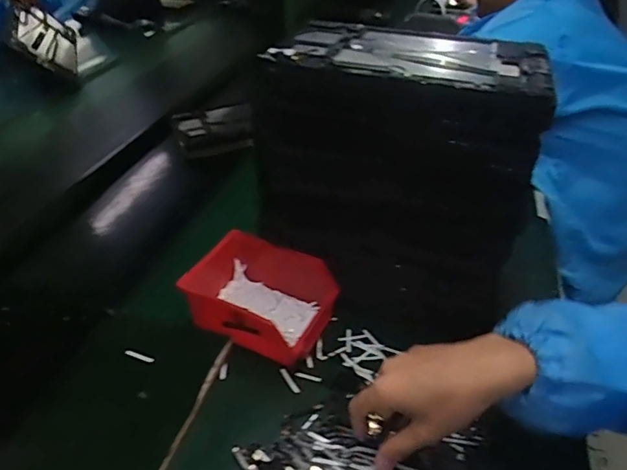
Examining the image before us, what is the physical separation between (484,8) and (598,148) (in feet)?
1.815

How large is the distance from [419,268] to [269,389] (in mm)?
197

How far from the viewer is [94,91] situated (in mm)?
2003

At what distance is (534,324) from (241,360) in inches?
11.38

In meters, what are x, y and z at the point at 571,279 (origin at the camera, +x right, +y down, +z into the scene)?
(0.450, 0.077, 0.855)

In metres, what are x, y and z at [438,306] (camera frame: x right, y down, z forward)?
(0.136, 0.078, 0.533)

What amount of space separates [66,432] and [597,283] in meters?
0.854

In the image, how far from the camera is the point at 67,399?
1.470 feet

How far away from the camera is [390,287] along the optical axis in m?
0.535

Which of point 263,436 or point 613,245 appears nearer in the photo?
point 263,436

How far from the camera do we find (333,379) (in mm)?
501

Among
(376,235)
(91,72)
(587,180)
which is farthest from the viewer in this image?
(91,72)

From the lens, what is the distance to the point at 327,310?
0.539m

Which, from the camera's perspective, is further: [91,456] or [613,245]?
[613,245]

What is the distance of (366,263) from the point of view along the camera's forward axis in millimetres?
527

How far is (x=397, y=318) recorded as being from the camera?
547 mm

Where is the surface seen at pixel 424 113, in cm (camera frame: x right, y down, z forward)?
(9.1, -10.0, 40.2)

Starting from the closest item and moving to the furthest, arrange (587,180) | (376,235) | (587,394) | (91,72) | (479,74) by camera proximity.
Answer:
(587,394)
(479,74)
(376,235)
(587,180)
(91,72)

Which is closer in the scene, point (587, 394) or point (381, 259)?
point (587, 394)

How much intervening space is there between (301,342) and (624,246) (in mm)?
659

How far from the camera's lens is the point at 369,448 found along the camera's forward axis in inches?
17.30

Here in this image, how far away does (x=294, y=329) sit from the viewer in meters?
0.535

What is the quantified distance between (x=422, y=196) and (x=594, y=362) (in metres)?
0.194
